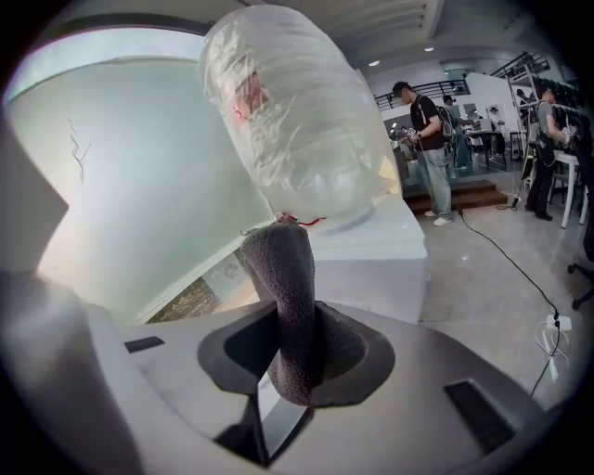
Input: In this picture, how far from the camera is the spot at 224,233? I need it in cm. Answer in a sentence.
Output: The range from the camera to the spot at 224,233 is 62.7 centimetres.
Input: I'm trying to figure out if the spot at 272,132 or the spot at 270,322 is closer to the camera. Which? Answer in a sentence.
Output: Of the spot at 270,322 and the spot at 272,132, the one nearer the lens is the spot at 270,322.
Input: How far does the spot at 370,277 lie from the point of view of this shot? I need it in cm. Answer in a sentence.
Output: From where the picture was taken, the spot at 370,277 is about 17.5 centimetres away.
Input: distance camera the spot at 374,126
I need it in cm. Answer in a sentence.
Output: The distance from the camera to the spot at 374,126 comes out to 15.7 centimetres.
Input: How far apart, point to point, are the spot at 300,327 and the spot at 270,322? I need it in cm. Answer in a sentence.
Output: The straight-line distance between the spot at 300,327 and the spot at 270,322 is 2.2 centimetres.
Input: What's the spatial distance between the spot at 272,132 and the spot at 224,233? I need it in cm. Answer in a sentence.
Output: distance from the spot at 272,132 to the spot at 224,233 is roughly 57.4 centimetres
Input: Judging from the image, how far is the spot at 370,277 from the spot at 368,277? I need it in cm. Answer in a sentence.
Output: Measured point to point, the spot at 370,277 and the spot at 368,277 are 0.4 centimetres apart.
